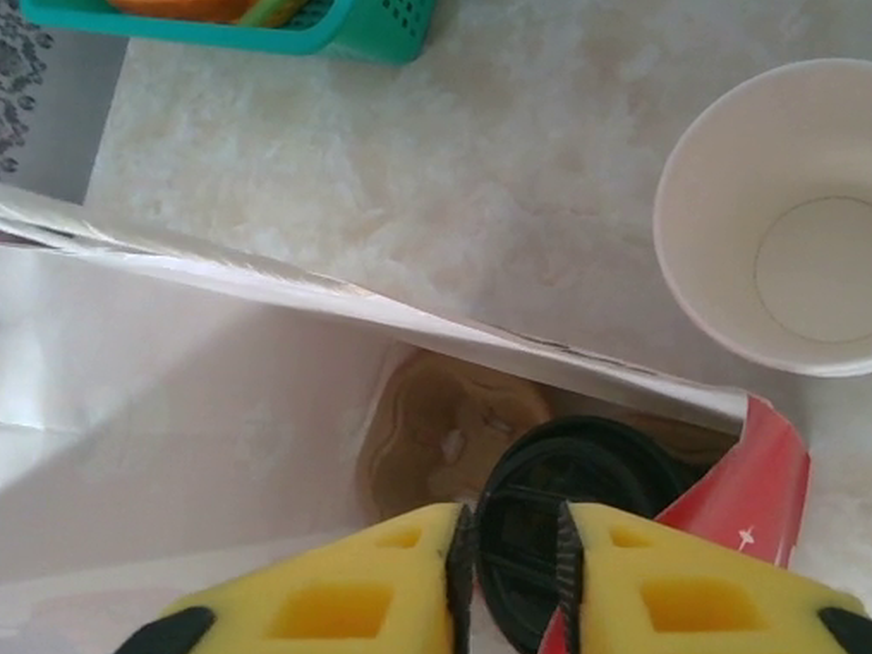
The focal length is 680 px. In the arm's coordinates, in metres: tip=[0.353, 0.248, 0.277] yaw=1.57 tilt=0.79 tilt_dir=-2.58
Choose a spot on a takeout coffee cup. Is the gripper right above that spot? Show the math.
Takeout coffee cup: at (831, 215)
Spot straight below the gripper: (775, 449)
Offset right in the image ~ 0.037 m
Offset up in the image ~ 0.097 m
Image right, in the arm's axes = (cos(yaw), sin(yaw)) = (cos(1.57), sin(1.57)) = (0.001, 1.000)
Image up, in the arm's axes = (-sin(yaw), cos(yaw)) = (-1.000, 0.001)
Move = offset right * image right + offset up * image up = 0.037 * (0.001, 1.000) + 0.097 * (-1.000, 0.001) = (-0.097, 0.037) m
Target = tip + move = (0.353, 0.248) + (-0.097, 0.037) = (0.256, 0.285) m
Length of the move = sqrt((-0.097)**2 + 0.037**2) = 0.104 m
Lined up (within 0.02 m)? 0.104 >= 0.02, so no
